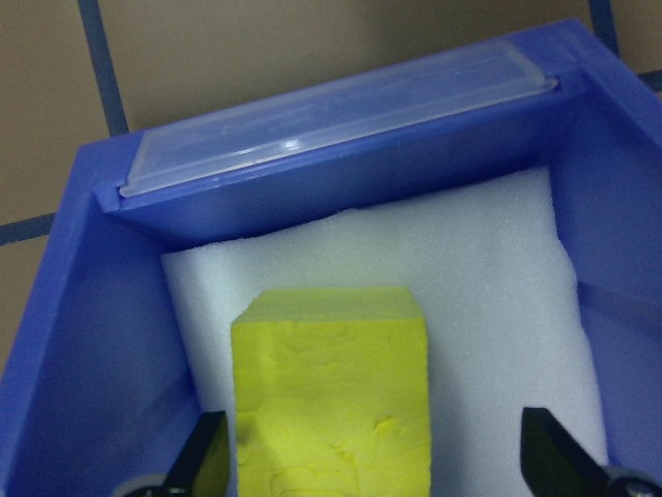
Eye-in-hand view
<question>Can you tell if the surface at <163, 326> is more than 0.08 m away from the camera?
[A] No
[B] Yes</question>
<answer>B</answer>
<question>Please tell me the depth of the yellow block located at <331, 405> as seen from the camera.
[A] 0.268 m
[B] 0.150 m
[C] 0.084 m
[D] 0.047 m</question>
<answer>B</answer>
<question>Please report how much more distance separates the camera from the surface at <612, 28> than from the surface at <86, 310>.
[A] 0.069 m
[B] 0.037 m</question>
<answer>A</answer>
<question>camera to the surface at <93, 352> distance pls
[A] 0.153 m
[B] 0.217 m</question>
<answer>A</answer>
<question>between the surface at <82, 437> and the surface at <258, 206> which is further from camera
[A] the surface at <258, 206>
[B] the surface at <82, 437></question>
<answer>A</answer>
